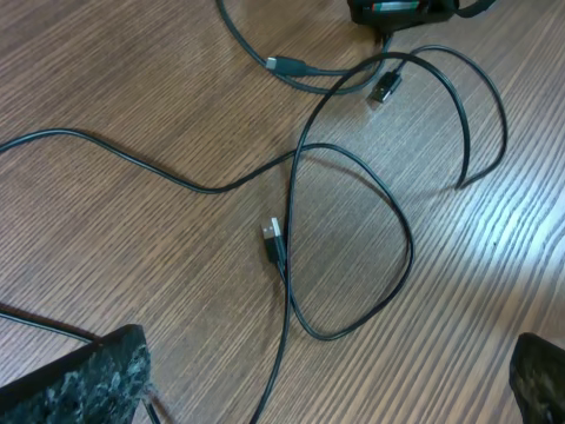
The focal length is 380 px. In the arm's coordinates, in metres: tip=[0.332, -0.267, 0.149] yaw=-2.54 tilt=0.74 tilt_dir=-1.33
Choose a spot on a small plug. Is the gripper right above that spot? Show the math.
Small plug: at (390, 80)
Spot straight below the gripper: (252, 319)
Gap right in the image ≈ 0.100 m
Gap up in the image ≈ 0.191 m
Image right, in the arm's axes = (cos(yaw), sin(yaw)) = (cos(-2.54), sin(-2.54)) = (-0.824, -0.566)
Image up, in the arm's axes = (-sin(yaw), cos(yaw)) = (0.566, -0.824)
Move = gap right × image right + gap up × image up = 0.100 × (-0.824, -0.566) + 0.191 × (0.566, -0.824) = (0.026, -0.214) m
New position = tip + move = (0.332, -0.267) + (0.026, -0.214) = (0.358, -0.481) m
Length of the move = √(0.026² + (-0.214)²) = 0.216 m
Lined up (within 0.02 m)? 0.216 ≥ 0.02, so no
